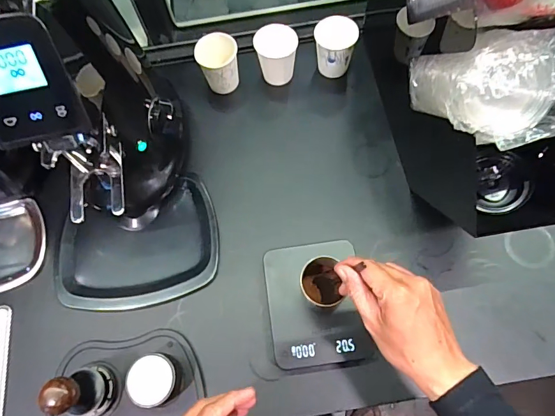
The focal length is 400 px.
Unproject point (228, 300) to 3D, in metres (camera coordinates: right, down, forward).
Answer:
(-0.071, 0.134, 0.572)

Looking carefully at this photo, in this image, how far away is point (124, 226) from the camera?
633 mm

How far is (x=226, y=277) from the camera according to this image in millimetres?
581

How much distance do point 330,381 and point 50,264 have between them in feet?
1.460

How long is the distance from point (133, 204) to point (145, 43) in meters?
0.315

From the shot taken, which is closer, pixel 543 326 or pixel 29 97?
pixel 29 97

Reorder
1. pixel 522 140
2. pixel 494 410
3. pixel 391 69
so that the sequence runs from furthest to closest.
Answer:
pixel 391 69 > pixel 522 140 > pixel 494 410

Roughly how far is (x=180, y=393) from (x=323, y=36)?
56.5cm

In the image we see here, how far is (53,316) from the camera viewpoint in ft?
1.874

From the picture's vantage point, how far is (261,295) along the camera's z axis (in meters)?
0.569

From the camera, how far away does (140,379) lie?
495 mm

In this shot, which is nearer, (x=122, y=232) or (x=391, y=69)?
(x=122, y=232)

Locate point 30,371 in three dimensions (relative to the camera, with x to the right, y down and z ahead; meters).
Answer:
(-0.342, 0.226, 0.549)

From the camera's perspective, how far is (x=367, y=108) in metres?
0.667

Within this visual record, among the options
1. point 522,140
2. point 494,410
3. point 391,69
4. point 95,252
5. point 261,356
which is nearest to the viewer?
point 494,410

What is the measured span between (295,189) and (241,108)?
0.589 feet

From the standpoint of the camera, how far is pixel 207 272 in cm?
58.2

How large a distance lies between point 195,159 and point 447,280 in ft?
1.381

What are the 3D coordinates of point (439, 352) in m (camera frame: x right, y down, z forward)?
(0.146, 0.130, 0.357)

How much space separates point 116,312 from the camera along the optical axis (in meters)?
0.581

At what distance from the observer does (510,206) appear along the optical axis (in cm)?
46.6

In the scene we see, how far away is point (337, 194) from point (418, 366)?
1.016 ft

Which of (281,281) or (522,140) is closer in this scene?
(522,140)
